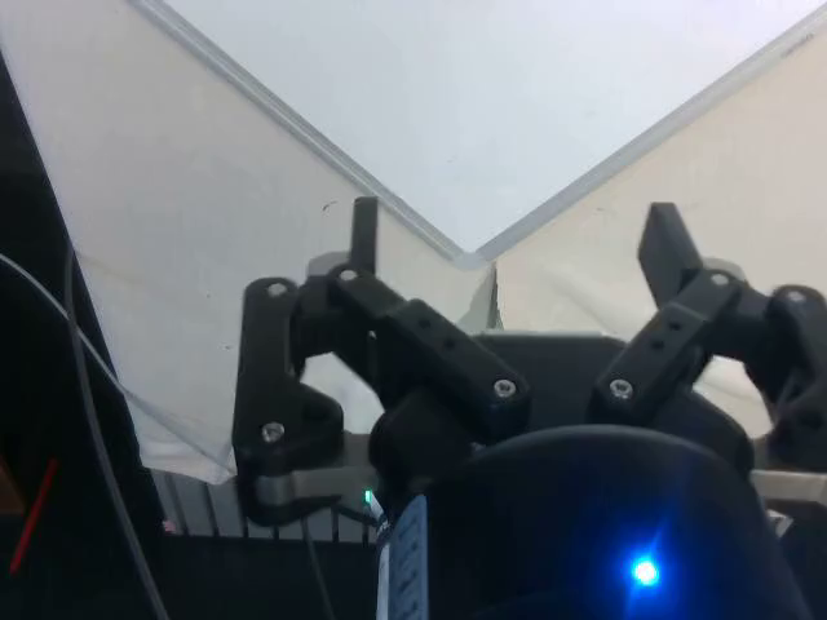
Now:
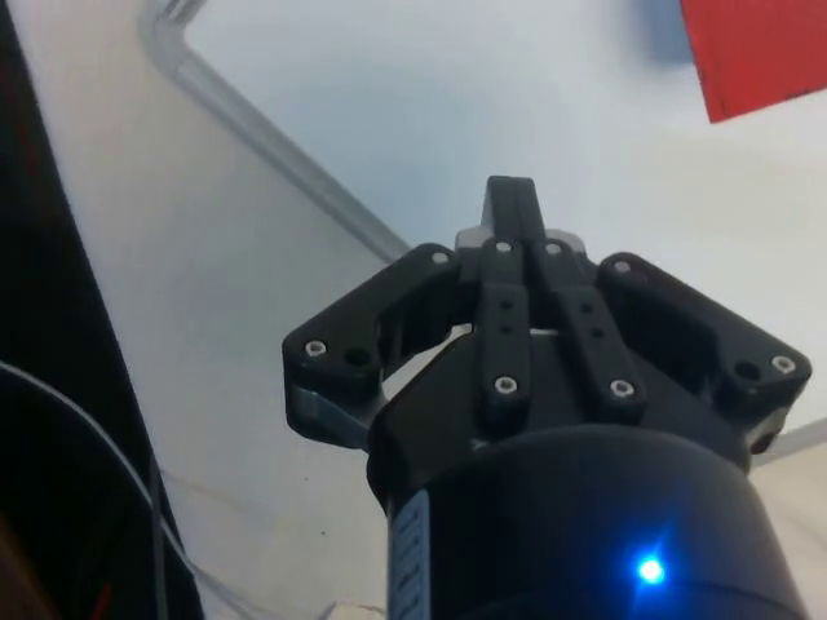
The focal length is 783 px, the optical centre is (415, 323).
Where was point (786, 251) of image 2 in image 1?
[505, 72]
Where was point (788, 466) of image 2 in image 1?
[549, 248]
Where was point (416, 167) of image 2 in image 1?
[255, 23]
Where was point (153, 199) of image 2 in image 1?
[71, 62]
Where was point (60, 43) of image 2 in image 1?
out of view
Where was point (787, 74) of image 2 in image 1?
out of view
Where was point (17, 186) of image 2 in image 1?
out of view
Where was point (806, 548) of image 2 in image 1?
[577, 317]
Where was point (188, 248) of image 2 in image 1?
[99, 100]
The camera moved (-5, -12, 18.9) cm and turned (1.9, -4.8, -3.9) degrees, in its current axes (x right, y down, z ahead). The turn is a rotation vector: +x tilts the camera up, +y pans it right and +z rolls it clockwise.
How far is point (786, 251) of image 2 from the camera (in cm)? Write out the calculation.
Same point in image 1: (505, 72)
Lens distortion: small
With the camera's turn undone = (505, 72) rotated by (-1.9, 4.8, 3.9) degrees = (587, 106)
Parallax in x = 587 - 786 = -199 px
Pixels from centre = 587 - 415 = 172 px
Depth = (focal length × move right - pixels from centre × move ahead) / parallax = (783 × (-5) - 172 × 18.9) / (-199) = (-3915 - 3250.8) / (-199) = -7165.8 / (-199) = 36.0 cm
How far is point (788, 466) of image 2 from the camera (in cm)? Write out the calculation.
Same point in image 1: (549, 248)
Lens distortion: small
With the camera's turn undone = (549, 248) rotated by (-1.9, 4.8, 3.9) degrees = (621, 285)
Parallax in y = 285 - 466 = -181 px
Pixels from centre = 285 - 323 = -38 px
Depth = (focal length × move down - pixels from centre × move ahead) / parallax = (783 × (-12) - (-38) × 18.9) / (-181) = (-9396 - (-718.2)) / (-181) = -8677.8 / (-181) = 47.9 cm
